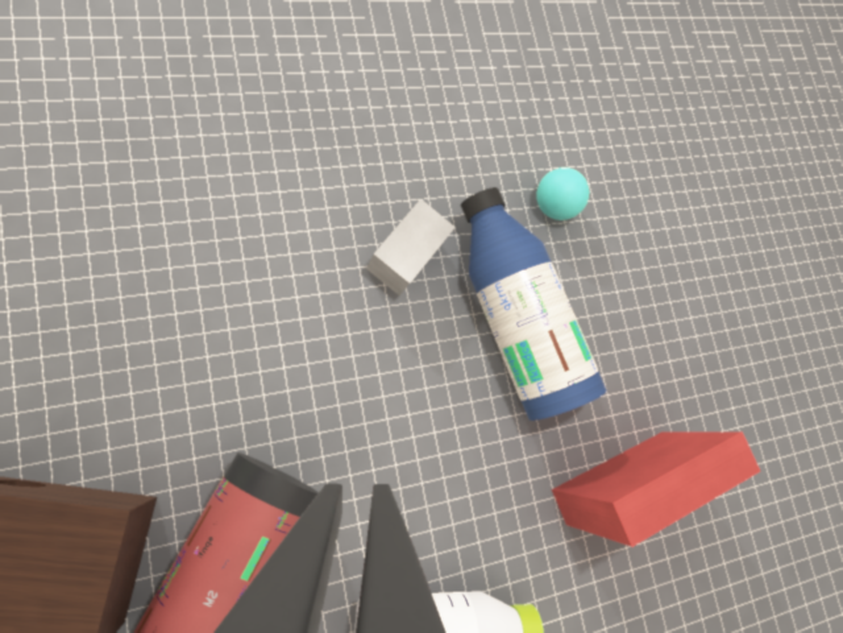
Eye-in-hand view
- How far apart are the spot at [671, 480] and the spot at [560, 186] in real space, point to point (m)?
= 0.217
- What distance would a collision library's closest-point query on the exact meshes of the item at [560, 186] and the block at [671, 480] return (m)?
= 0.181
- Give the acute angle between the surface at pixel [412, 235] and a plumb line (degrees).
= 90
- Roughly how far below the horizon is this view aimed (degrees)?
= 72
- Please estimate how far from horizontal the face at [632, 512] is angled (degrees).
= 0
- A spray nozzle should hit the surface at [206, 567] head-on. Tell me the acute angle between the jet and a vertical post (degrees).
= 22
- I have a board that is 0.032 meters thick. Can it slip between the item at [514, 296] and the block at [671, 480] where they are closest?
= Yep
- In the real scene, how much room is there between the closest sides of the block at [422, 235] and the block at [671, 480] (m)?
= 0.179
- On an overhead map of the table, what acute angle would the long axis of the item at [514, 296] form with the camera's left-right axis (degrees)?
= 68
